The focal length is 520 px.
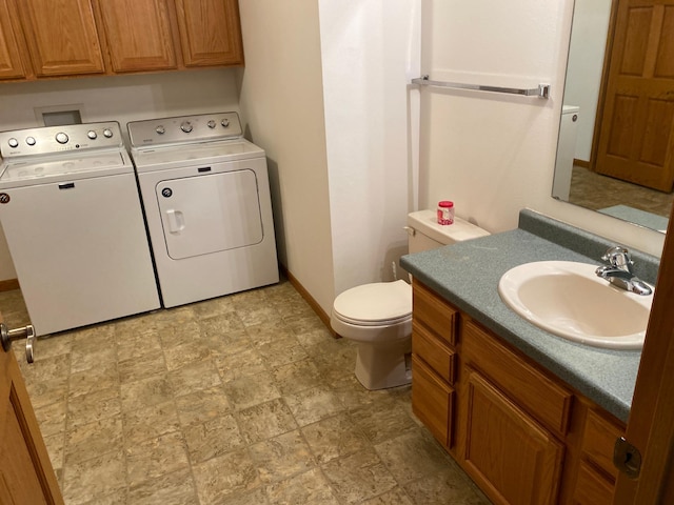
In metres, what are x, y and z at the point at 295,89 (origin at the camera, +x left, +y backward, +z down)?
(0.21, -2.66, -0.83)

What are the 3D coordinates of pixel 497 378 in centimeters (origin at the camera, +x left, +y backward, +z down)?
(-45, -148, 36)

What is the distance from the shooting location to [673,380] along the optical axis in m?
0.60

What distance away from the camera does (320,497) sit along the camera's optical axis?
188cm

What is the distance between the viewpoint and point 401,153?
2605 mm

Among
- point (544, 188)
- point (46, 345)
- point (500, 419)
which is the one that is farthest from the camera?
point (46, 345)

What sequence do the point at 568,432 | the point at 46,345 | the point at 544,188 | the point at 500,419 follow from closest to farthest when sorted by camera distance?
1. the point at 568,432
2. the point at 500,419
3. the point at 544,188
4. the point at 46,345

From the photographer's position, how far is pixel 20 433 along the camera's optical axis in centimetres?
119

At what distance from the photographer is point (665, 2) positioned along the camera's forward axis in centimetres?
144

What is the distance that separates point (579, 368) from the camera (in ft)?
3.87

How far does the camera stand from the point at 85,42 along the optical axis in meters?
3.00

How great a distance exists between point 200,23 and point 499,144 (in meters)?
2.10

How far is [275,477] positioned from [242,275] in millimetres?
1616

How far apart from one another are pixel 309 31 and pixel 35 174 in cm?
166

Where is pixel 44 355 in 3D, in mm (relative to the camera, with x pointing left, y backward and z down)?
(1593, -2854, 560)

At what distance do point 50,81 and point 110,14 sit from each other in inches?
25.7

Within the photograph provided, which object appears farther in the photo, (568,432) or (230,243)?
(230,243)

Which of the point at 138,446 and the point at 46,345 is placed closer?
the point at 138,446

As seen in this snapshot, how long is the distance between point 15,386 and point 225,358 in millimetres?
1555

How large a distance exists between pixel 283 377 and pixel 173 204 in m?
1.23

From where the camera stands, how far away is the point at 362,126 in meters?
2.48

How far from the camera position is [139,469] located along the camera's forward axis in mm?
2037

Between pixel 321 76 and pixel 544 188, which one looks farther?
pixel 321 76
